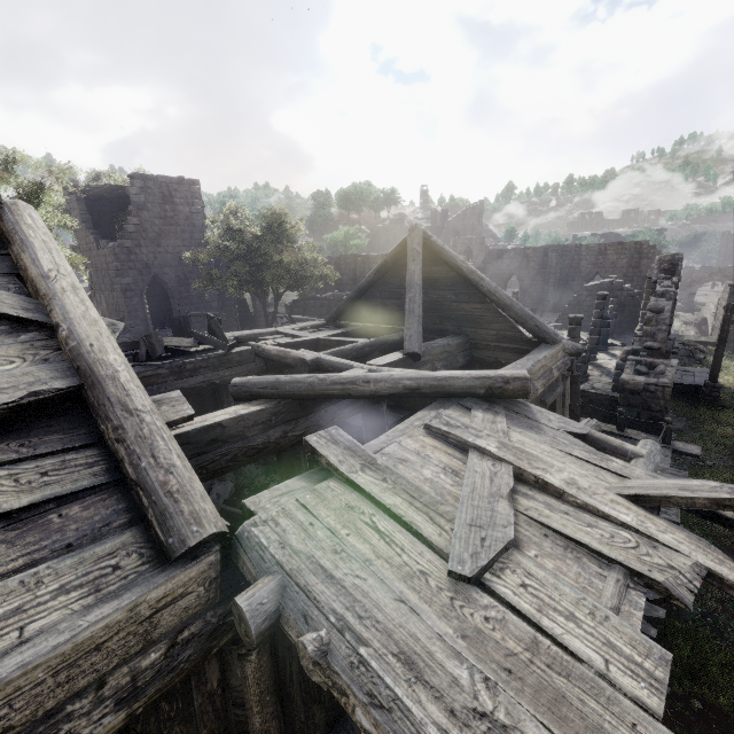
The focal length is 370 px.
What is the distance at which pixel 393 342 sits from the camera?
10.9 meters

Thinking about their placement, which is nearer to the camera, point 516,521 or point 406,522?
point 406,522

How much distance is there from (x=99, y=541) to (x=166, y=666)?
99cm

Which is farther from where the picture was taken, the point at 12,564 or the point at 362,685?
the point at 12,564

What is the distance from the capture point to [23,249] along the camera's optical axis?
4.22 m

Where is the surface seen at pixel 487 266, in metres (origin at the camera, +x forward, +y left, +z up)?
(43.31, -14.28, 11.84)

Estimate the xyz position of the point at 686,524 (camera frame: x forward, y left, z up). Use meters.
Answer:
(9.58, -8.34, -4.12)

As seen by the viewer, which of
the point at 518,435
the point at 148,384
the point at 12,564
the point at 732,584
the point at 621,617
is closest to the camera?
the point at 12,564

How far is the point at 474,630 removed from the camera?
2457 millimetres

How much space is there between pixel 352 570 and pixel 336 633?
1.49 ft

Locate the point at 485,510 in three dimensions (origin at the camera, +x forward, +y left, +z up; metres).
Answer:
(3.37, -1.09, -1.32)

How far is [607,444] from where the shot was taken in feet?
16.6

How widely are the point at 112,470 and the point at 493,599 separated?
128 inches

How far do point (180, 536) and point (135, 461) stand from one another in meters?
0.76

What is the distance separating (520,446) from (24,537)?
4817 mm

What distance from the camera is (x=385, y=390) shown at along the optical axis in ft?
19.2

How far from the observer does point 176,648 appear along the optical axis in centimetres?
258

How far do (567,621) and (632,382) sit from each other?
12.1 meters

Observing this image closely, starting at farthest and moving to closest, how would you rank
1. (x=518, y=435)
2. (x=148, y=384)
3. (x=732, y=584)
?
(x=148, y=384), (x=518, y=435), (x=732, y=584)

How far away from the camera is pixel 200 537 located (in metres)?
2.73

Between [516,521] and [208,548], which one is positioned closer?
[208,548]

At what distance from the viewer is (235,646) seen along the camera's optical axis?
2965 mm

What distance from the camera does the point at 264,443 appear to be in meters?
5.83
